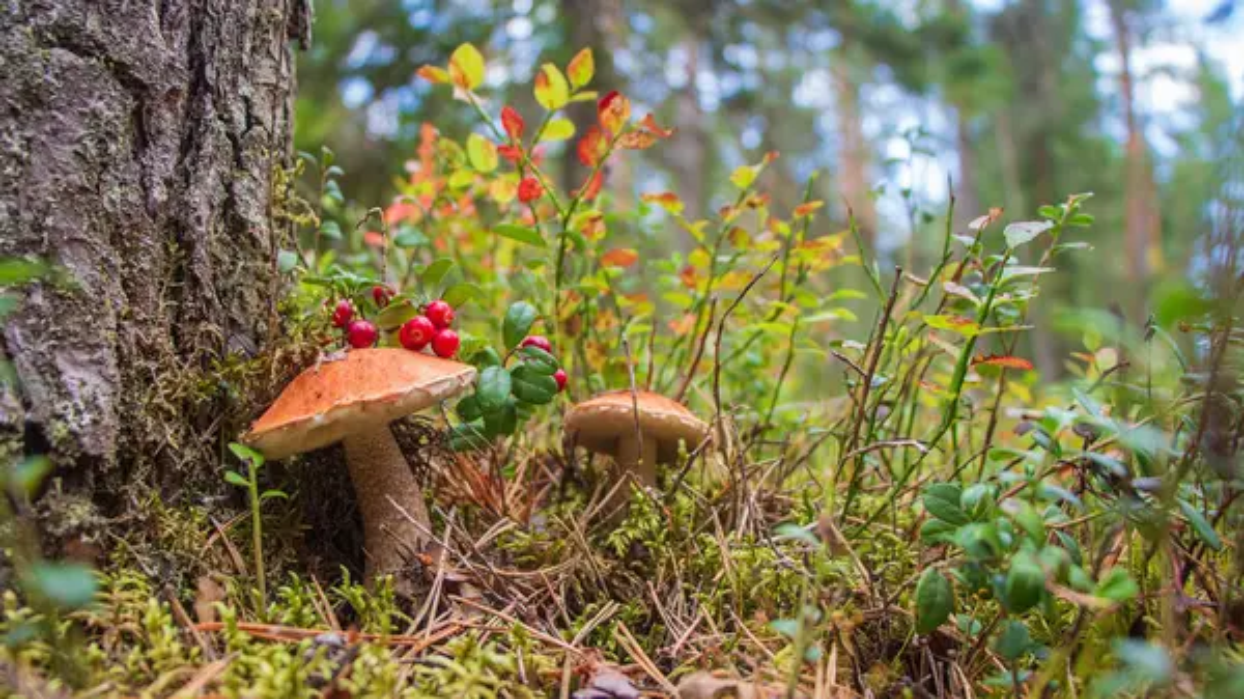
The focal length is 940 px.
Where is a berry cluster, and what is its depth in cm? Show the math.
Location: (409, 330)
Opposite edges: (332, 316), (457, 334)
Apparent size = sqrt((457 - 332)**2 + (334 - 316)**2) = 126 px
True size ~ 4.0 cm
Distance from the camera = focal length * true size / apparent size = 940 * 4.0 / 126 = 29.8 cm
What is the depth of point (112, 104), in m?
0.27
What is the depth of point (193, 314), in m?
0.29
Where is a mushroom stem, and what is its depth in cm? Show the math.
Location: (378, 507)
Opposite edges: (372, 430), (399, 583)
Apparent size = sqrt((399 - 372)**2 + (583 - 430)**2) = 155 px
True size ~ 5.1 cm
Distance from the camera = focal length * true size / apparent size = 940 * 5.1 / 155 = 30.9 cm
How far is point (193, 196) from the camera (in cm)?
29.0
